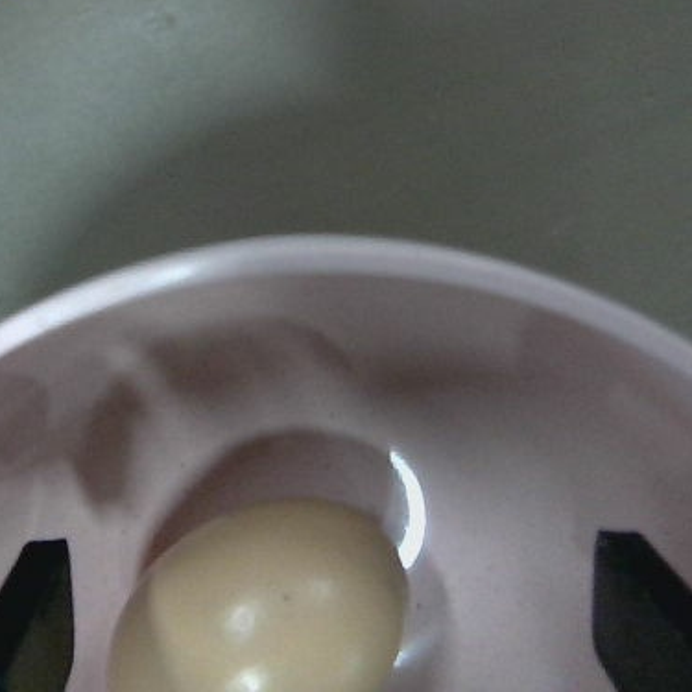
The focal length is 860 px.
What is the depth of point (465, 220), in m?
0.164
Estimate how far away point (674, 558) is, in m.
0.167
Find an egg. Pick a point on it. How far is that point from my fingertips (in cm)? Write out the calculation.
Where the fingertips would meet: at (326, 559), depth ≈ 16.0 cm
Egg: at (277, 598), depth ≈ 13.9 cm
Forward = object depth − fingertip depth = 13.9 − 16.0 = -2.1 cm
Right of the fingertips ≈ -0.9 cm
Down from the fingertips ≈ -0.1 cm
Distance = √(forward² + right² + down²) = √((-2.1)² + (-0.9)² + (-0.1)²) = 2.3 cm
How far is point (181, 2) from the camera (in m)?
0.154
